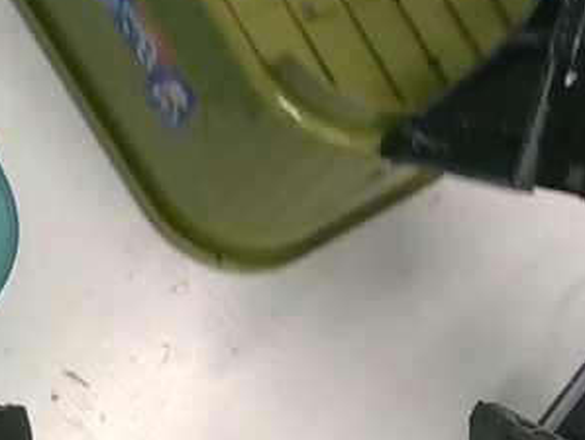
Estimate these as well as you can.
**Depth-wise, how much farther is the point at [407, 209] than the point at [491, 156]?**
22.1 cm

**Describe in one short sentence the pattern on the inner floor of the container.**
It has dark parallel lines running across a yellow-green surface.

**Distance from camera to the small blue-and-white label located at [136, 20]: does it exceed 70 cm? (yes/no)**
no

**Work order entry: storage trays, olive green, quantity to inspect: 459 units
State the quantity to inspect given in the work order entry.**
459 units

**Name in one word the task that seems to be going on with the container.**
Grasping

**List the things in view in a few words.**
Green container with a sticker, teal object, black gripper parts, white surface

